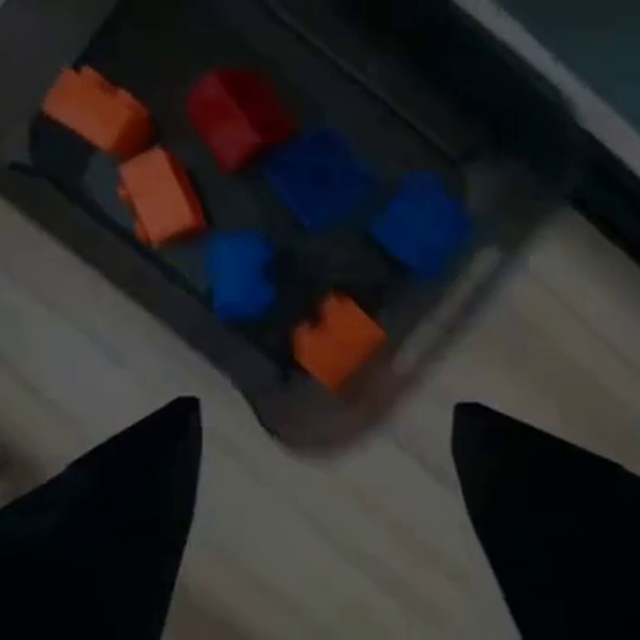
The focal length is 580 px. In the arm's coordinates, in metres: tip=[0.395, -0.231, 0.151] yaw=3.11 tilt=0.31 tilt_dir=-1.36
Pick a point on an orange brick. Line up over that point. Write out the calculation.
Orange brick: at (89, 105)
Going straight down, the gripper lands at: (329, 351)
Error right in the picture ≈ -0.093 m
Error up in the picture ≈ 0.096 m
Picture right, in the arm's axes = (cos(yaw), sin(yaw)) = (cos(3.11), sin(3.11)) = (-1.000, 0.032)
Picture up, in the arm's axes = (-sin(yaw), cos(yaw)) = (-0.032, -1.000)
Move = error right × picture right + error up × picture up = -0.093 × (-1.000, 0.032) + 0.096 × (-0.032, -1.000) = (0.090, -0.099) m
Goal = tip + move = (0.395, -0.231) + (0.090, -0.099) = (0.485, -0.330) m
Length of the move = √(0.090² + (-0.099)²) = 0.134 m
Lined up before the move (within 0.02 m)? 0.134 ≥ 0.02, so no
